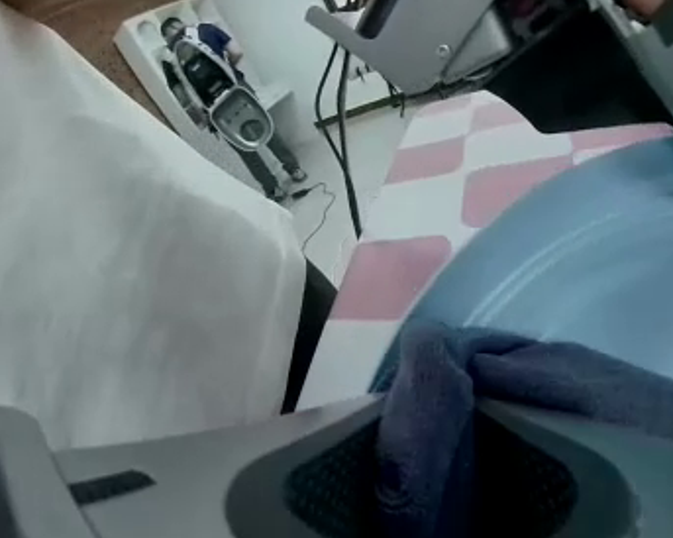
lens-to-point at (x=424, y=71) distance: 0.088 m.
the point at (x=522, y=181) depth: 0.175 m.
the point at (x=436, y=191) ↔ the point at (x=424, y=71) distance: 0.142 m.
